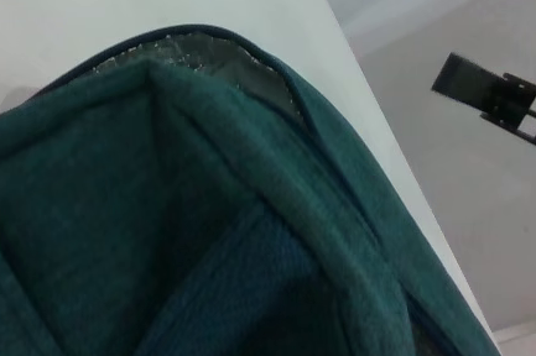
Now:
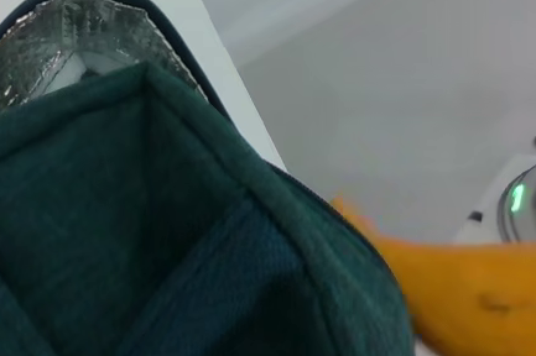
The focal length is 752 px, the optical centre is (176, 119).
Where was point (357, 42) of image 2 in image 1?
[487, 33]
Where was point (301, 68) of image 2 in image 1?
[425, 60]
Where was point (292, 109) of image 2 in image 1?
[415, 102]
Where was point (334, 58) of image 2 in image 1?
[462, 50]
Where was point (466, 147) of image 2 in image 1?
out of view
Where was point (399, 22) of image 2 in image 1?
[534, 12]
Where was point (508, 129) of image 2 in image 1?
out of view
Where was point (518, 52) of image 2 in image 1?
out of view
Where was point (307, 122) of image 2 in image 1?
[431, 116]
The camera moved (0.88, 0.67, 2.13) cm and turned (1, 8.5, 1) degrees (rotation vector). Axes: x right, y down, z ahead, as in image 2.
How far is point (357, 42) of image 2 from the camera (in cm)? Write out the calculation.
In image 1: (487, 33)
Lens distortion: small
Without the rotation = (487, 33) rotated by (-1, -8.5, -1) degrees = (361, 46)
Disparity in x = 361 - 357 = 4 px, too small to triangulate
Depth by eye ≈ 154.7 cm
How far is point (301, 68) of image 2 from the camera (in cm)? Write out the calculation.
In image 1: (425, 60)
Lens distortion: small
Without the rotation = (425, 60) rotated by (-1, -8.5, -1) degrees = (305, 72)
Disparity in x = 305 - 301 = 4 px, too small to triangulate
Depth by eye ≈ 158.4 cm
